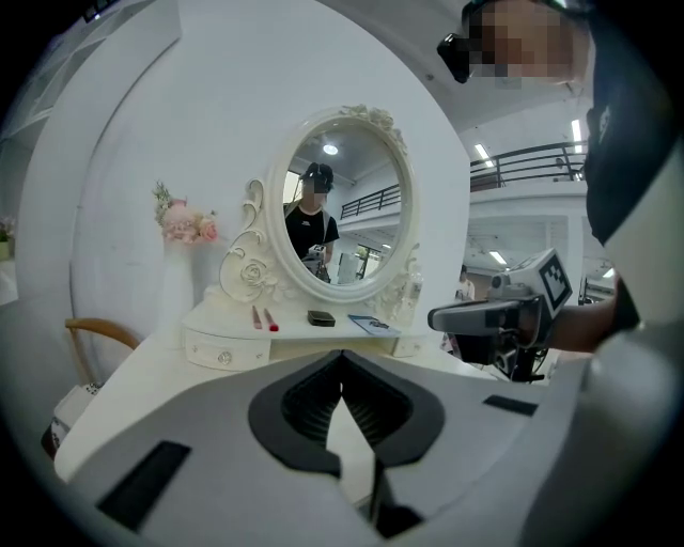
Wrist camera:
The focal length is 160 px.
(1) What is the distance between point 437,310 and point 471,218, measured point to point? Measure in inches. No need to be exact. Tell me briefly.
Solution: The distance separating point 437,310 and point 471,218 is roughly 127 in.
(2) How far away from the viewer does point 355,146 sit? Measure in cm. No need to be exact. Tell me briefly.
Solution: Point 355,146 has a depth from the camera of 49 cm.
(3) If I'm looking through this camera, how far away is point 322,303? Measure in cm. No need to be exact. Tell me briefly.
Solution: The distance between the lens and point 322,303 is 48 cm.
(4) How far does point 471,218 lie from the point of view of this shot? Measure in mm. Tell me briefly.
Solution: Along the camera's viewing axis, point 471,218 is 2309 mm out.
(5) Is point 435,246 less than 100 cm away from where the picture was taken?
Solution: Yes
